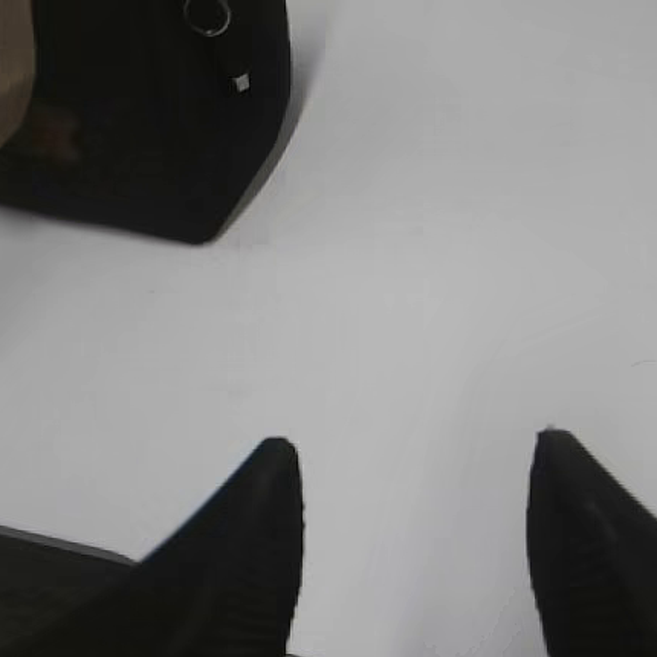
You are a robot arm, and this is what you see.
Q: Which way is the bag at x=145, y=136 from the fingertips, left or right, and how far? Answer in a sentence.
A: I'd say 13.0 centimeters to the left.
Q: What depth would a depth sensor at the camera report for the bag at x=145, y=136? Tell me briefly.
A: 37.3 centimeters or so.
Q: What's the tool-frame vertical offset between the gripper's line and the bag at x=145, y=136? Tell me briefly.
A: Estimate: 1.0 centimeters up.
